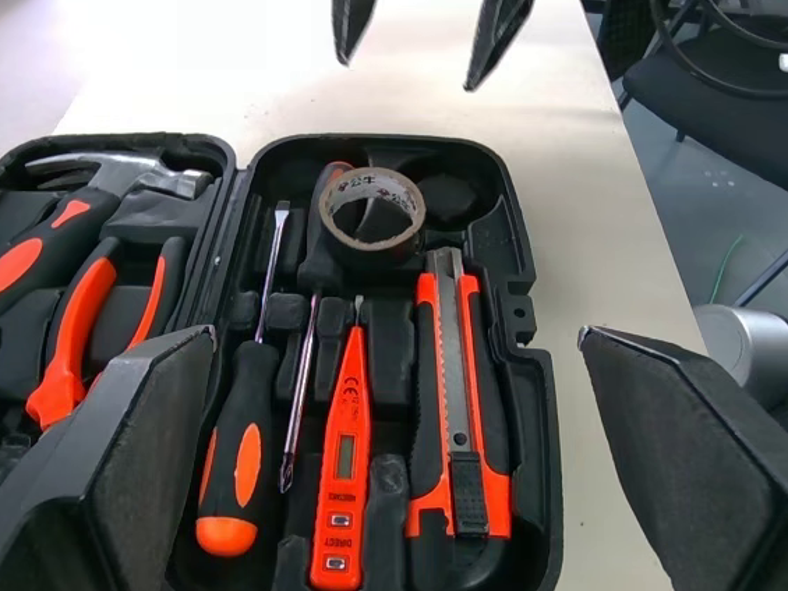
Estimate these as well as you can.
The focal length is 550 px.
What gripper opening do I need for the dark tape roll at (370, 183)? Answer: 5.0 centimetres
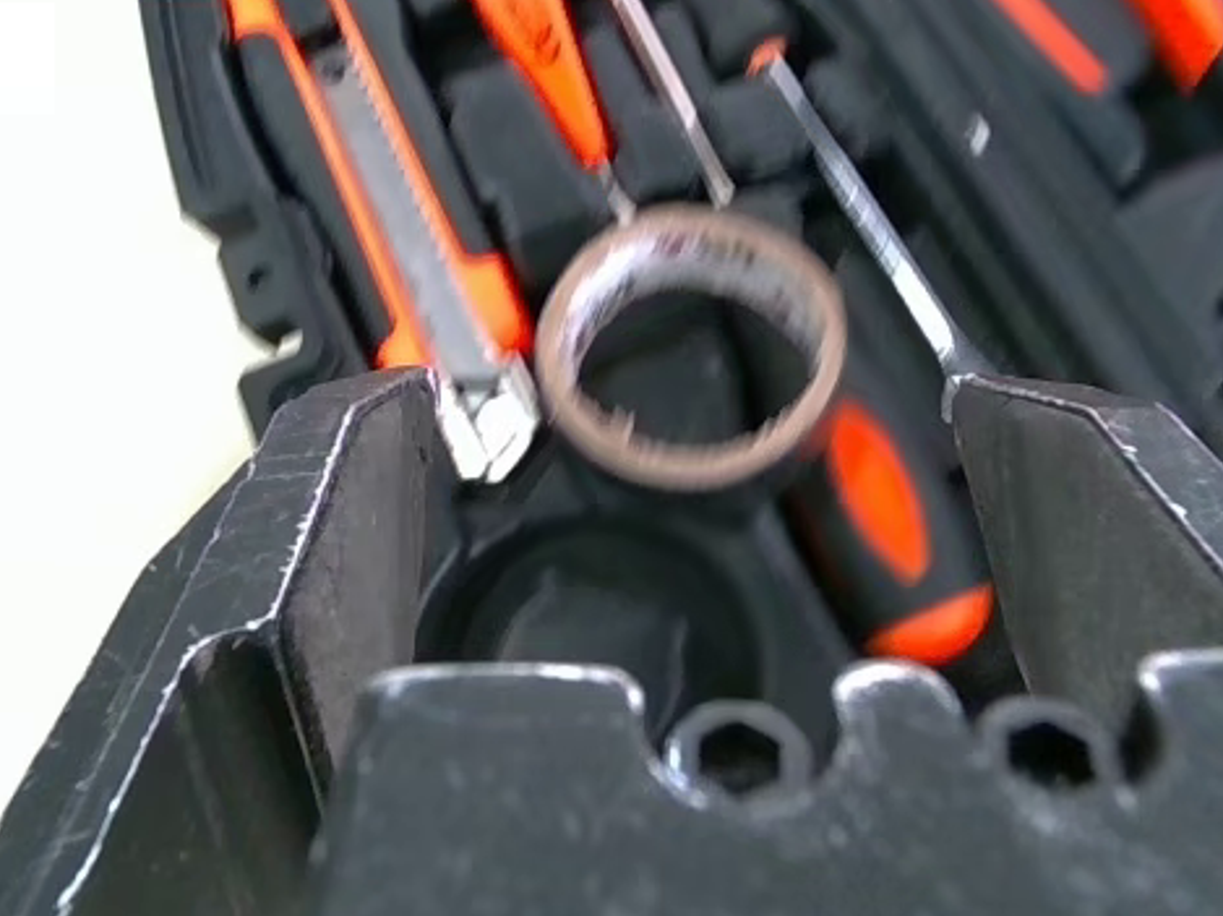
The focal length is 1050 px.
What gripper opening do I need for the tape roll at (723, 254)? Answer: 5.2 centimetres
